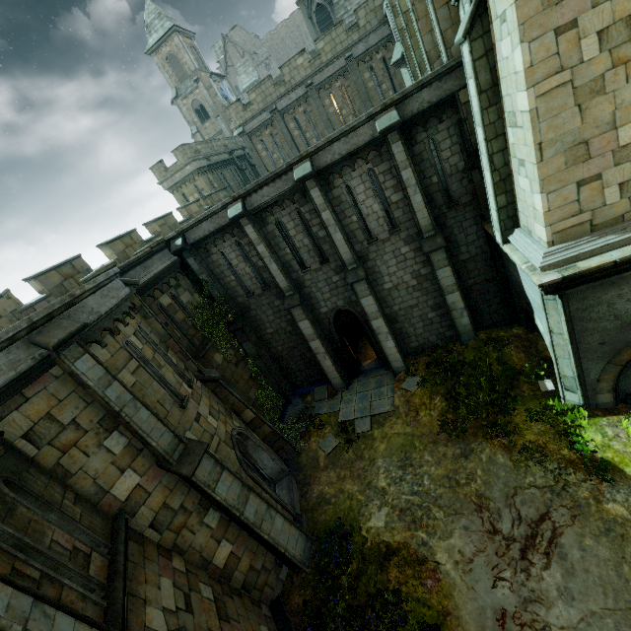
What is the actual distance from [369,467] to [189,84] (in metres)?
53.2

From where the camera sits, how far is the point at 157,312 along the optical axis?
42.1 ft

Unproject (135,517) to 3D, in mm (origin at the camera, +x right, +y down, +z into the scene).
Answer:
(-4244, 4756, 7441)

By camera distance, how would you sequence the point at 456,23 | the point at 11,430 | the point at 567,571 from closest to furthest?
the point at 11,430 → the point at 567,571 → the point at 456,23

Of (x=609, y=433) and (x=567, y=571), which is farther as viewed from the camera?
(x=609, y=433)

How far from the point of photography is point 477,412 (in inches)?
430

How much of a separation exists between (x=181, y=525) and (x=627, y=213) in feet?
42.6

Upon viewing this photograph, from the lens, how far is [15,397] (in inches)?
244

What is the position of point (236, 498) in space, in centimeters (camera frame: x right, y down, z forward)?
(-225, 519, 896)

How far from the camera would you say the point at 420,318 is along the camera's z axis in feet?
46.9

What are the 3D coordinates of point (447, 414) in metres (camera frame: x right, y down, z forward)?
(4.82, 3.63, 11.55)

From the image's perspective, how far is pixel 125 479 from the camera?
24.4 ft

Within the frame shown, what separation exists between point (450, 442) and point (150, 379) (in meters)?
9.89

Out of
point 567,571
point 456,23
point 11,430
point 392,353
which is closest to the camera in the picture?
point 11,430

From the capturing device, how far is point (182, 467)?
8109 mm

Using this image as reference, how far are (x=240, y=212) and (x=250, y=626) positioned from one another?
12855 millimetres

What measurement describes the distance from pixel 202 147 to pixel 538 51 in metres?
28.8

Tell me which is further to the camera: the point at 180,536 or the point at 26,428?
the point at 180,536

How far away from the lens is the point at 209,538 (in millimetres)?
8602

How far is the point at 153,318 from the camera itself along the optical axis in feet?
35.1

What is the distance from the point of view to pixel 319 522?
11219mm

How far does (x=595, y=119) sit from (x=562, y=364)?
6043 millimetres

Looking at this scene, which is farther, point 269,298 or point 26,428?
point 269,298
